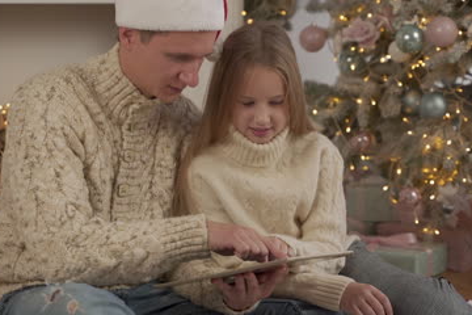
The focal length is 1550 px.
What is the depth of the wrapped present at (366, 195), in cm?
520.7
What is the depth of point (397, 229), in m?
5.132
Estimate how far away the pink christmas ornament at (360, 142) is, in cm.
501.2
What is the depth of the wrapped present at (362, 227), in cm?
520.4
